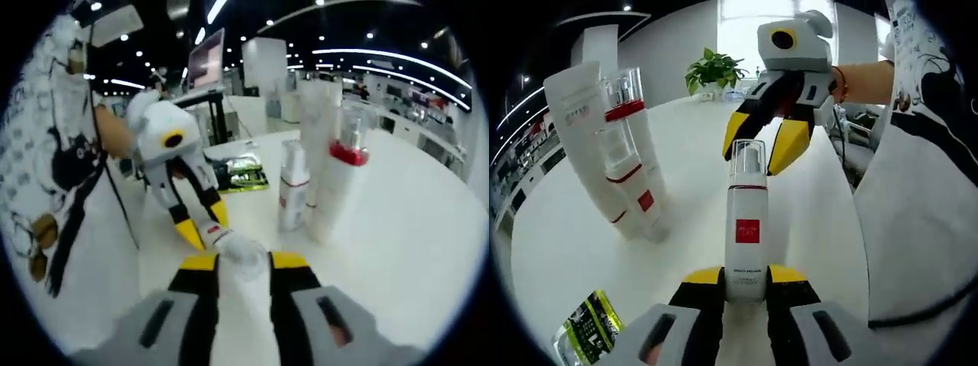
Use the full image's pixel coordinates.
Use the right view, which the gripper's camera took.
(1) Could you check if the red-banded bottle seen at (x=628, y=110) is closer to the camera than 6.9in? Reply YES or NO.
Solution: YES
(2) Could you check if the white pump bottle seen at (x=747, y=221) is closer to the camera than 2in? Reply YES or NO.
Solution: NO
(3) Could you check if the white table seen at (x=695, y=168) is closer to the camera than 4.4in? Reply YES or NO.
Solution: NO
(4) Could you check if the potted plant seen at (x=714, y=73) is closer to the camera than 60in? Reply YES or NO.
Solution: YES
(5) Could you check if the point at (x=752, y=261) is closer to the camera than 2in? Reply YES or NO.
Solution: NO
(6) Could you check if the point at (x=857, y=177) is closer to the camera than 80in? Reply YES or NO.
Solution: YES
